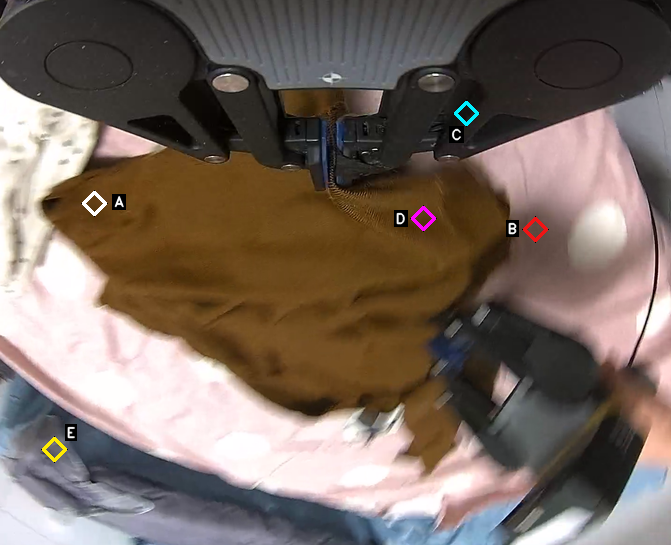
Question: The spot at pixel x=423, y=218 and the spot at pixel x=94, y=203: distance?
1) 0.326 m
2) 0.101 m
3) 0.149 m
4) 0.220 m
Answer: 4

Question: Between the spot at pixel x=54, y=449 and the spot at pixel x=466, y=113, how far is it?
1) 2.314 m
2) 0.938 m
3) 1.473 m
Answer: 2

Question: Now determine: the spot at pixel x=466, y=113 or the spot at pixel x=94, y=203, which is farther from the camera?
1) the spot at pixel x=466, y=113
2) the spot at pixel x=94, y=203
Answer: 2

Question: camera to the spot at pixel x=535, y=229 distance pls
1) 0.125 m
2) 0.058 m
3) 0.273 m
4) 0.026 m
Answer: 3

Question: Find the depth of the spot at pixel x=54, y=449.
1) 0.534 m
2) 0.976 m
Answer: 1

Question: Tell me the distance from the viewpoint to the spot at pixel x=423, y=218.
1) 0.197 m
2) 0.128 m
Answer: 1

